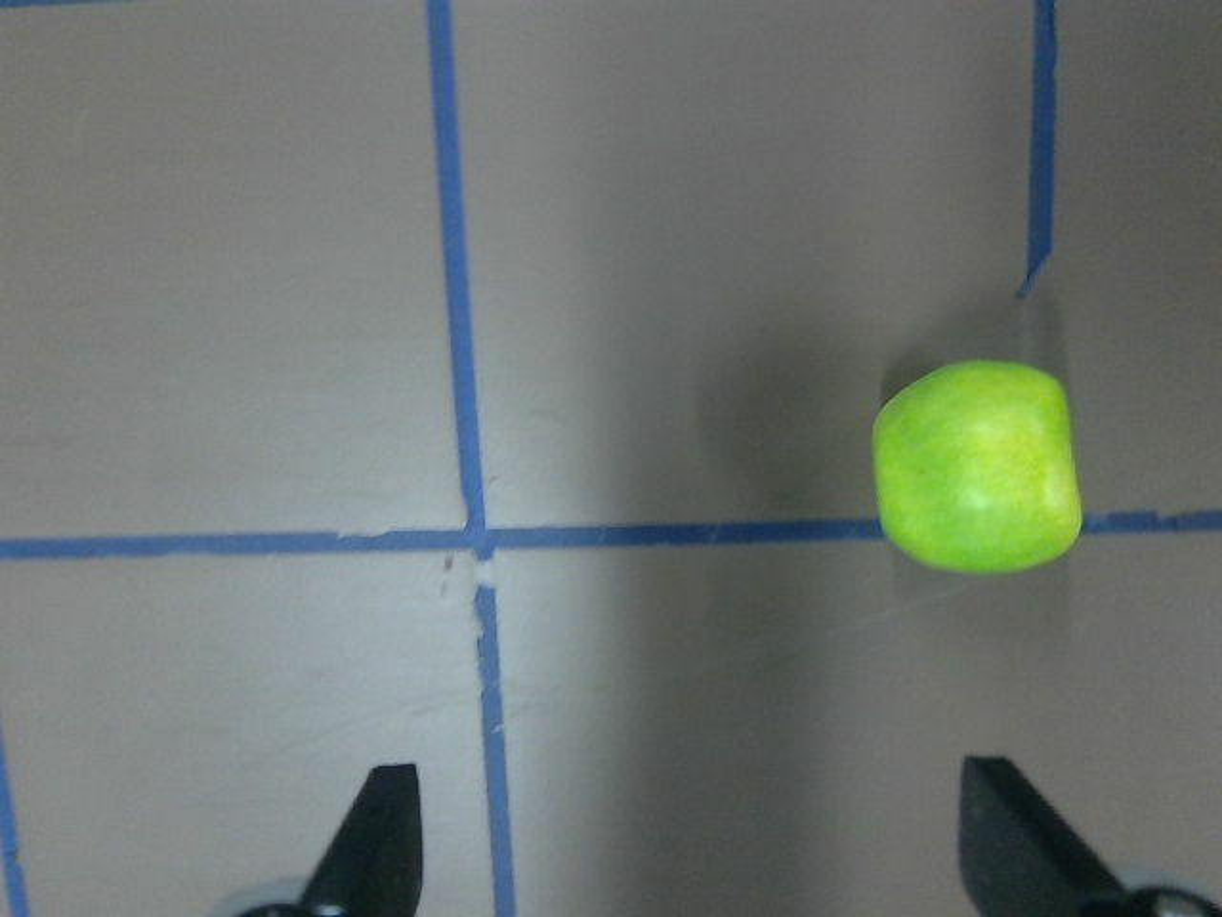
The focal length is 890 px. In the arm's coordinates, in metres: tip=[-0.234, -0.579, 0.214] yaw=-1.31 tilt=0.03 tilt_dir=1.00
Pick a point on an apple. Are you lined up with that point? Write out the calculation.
Apple: at (974, 444)
Spot straight below the gripper: (660, 544)
Error right in the image ≈ 0.112 m
Error up in the image ≈ 0.049 m
Image right, in the arm's axes = (cos(yaw), sin(yaw)) = (cos(-1.31), sin(-1.31)) = (0.258, -0.966)
Image up, in the arm's axes = (-sin(yaw), cos(yaw)) = (0.966, 0.258)
Move = error right × image right + error up × image up = 0.112 × (0.258, -0.966) + 0.049 × (0.966, 0.258) = (0.076, -0.096) m
Target = tip + move = (-0.234, -0.579) + (0.076, -0.096) = (-0.158, -0.675) m
Length of the move = √(0.076² + (-0.096)²) = 0.122 m
Lined up (within 0.02 m)? 0.122 ≥ 0.02, so no
